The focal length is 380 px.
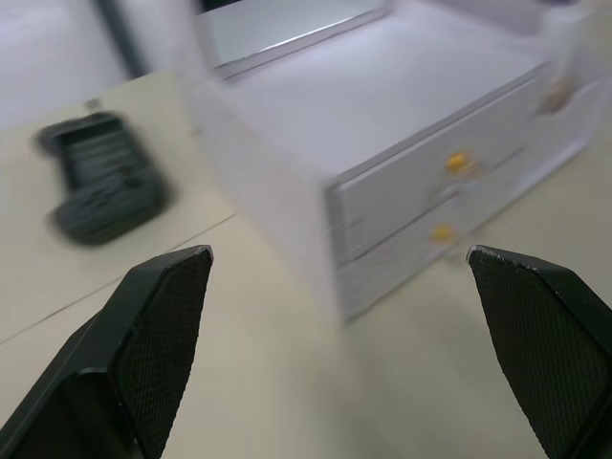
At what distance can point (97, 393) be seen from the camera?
0.180 feet

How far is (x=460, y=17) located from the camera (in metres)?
0.25

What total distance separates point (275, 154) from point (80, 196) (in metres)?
0.24

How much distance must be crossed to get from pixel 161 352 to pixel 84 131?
430 millimetres

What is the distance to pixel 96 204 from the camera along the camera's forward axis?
0.33 meters

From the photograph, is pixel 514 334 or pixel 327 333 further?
pixel 327 333

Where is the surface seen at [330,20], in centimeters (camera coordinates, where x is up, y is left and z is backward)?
(14.7, -1.9, -26.7)

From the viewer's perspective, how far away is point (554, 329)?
2.63 inches

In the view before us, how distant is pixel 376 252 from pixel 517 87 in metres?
0.12

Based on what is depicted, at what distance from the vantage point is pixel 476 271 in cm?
9.7

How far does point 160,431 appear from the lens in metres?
0.07

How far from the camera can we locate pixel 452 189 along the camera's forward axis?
0.21 m

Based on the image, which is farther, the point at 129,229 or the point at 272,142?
the point at 129,229

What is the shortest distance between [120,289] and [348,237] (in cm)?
12.9

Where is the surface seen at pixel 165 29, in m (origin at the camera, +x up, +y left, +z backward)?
(0.111, 0.078, -0.209)

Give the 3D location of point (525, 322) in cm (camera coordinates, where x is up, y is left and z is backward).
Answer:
(-1.9, -4.5, -7.5)

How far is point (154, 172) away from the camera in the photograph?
34.7 centimetres

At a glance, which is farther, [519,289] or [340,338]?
[340,338]

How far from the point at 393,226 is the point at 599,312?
5.47 inches

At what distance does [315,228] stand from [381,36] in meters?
0.16

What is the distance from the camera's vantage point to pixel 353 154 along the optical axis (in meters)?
0.18

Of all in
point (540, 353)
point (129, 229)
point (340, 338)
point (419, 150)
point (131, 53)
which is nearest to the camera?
point (540, 353)

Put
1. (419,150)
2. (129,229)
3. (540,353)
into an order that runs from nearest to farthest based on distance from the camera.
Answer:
(540,353) → (419,150) → (129,229)
